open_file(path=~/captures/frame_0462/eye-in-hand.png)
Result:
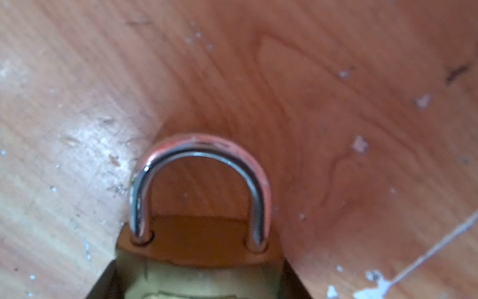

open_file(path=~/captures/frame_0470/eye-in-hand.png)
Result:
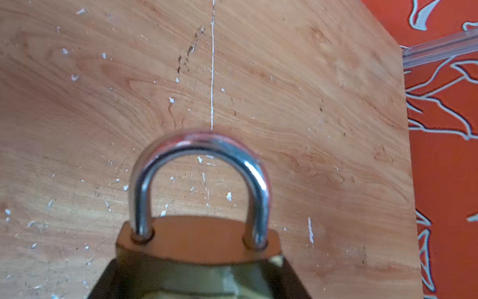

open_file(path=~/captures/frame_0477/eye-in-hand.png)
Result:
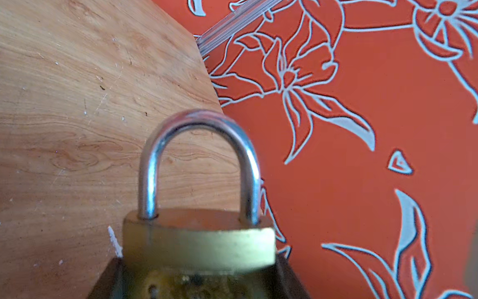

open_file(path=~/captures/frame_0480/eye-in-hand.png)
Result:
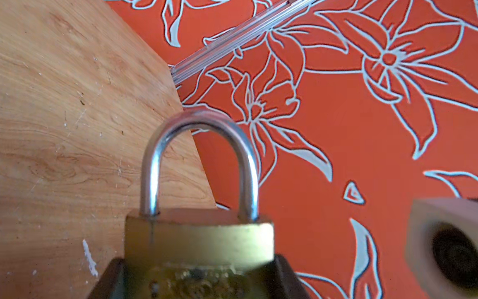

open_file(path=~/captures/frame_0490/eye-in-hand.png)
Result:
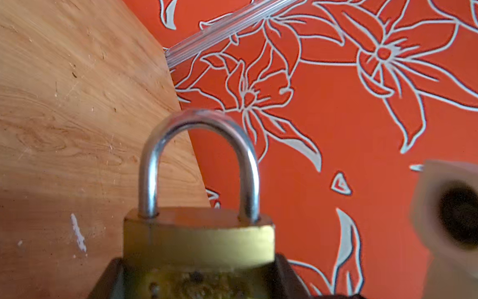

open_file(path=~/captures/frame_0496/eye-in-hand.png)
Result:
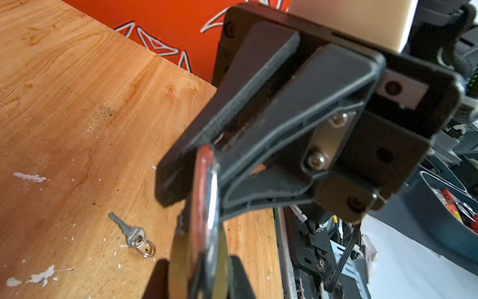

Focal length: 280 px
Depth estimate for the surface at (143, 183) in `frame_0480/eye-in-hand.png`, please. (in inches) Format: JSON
{"value_in": 3.4}

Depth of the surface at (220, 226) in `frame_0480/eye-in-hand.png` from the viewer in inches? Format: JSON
{"value_in": 3.4}

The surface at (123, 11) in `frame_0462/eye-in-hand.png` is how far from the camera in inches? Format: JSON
{"value_in": 2.4}

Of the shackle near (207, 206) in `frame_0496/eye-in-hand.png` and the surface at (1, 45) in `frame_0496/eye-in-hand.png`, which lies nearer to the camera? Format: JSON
{"value": "shackle near (207, 206) in `frame_0496/eye-in-hand.png`"}

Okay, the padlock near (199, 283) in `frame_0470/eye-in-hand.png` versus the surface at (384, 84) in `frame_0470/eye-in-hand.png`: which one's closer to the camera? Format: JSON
{"value": "padlock near (199, 283) in `frame_0470/eye-in-hand.png`"}

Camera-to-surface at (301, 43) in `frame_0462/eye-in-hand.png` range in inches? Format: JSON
{"value_in": 2.8}

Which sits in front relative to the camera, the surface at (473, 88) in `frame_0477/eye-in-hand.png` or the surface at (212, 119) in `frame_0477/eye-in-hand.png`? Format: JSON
{"value": "surface at (212, 119) in `frame_0477/eye-in-hand.png`"}

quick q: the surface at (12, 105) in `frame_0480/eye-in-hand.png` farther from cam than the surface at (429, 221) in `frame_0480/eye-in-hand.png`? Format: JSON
{"value": true}

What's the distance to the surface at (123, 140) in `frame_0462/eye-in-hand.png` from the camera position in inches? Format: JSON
{"value_in": 3.0}

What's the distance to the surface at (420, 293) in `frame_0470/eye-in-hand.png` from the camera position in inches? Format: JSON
{"value_in": 23.5}

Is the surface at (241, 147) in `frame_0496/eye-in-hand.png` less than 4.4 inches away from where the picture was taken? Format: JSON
{"value": true}

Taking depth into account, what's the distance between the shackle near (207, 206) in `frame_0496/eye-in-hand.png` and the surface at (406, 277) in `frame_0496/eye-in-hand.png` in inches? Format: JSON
{"value_in": 21.6}

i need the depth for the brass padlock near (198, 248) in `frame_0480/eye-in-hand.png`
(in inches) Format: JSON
{"value_in": 3.3}

